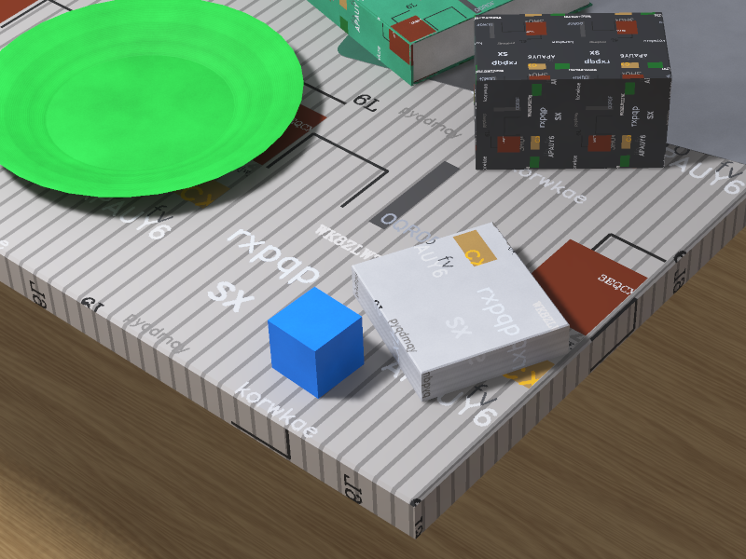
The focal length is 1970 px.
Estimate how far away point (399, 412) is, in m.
1.072
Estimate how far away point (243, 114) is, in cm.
126.2
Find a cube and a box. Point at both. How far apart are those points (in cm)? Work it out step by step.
Cube: pixel (316, 342), depth ≈ 106.2 cm
Box: pixel (571, 90), depth ≈ 118.0 cm
Difference in the image plane ≈ 20.9 cm
Depth difference = 118.0 - 106.2 = 11.8 cm
Total distance = √(difference in the image plane² + depth difference²) = √(20.9² + 11.8²) = 24.0 cm
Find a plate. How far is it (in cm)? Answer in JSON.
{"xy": [144, 96], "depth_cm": 128.4}
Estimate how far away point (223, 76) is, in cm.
129.6
